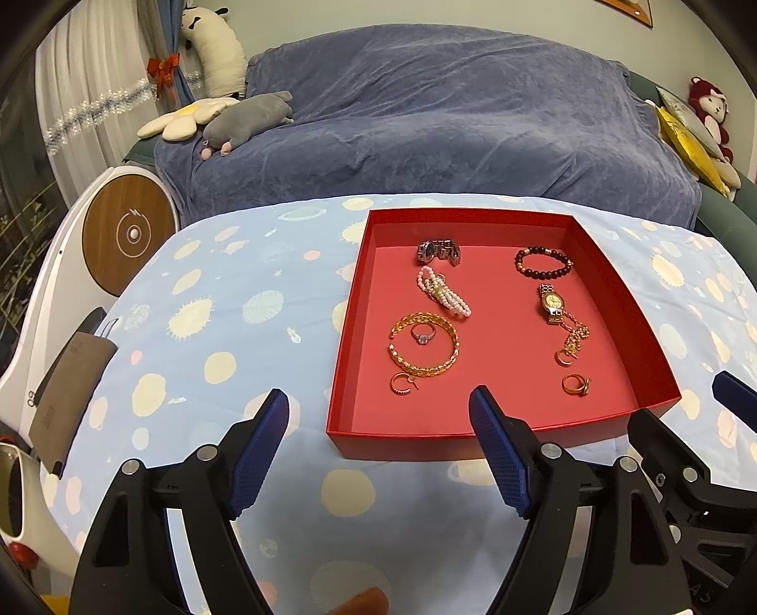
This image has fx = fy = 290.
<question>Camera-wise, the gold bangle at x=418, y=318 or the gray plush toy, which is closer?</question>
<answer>The gold bangle</answer>
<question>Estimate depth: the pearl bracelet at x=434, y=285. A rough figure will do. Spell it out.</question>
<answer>Twenty-six centimetres</answer>
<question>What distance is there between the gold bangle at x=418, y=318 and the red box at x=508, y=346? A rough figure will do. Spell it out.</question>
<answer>Eight centimetres</answer>
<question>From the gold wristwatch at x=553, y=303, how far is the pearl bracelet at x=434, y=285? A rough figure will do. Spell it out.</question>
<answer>Eleven centimetres</answer>
